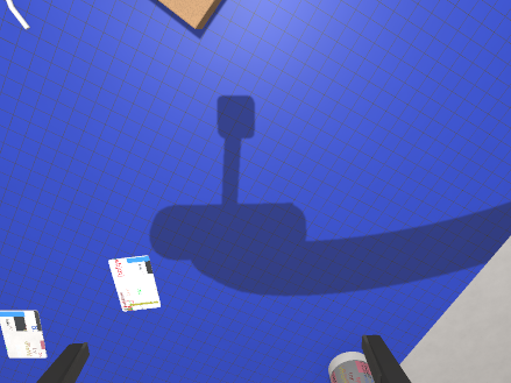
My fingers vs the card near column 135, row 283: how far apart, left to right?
left by 14.9 centimeters
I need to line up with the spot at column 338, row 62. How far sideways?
right by 10.9 centimeters
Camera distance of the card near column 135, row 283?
49.5 centimeters
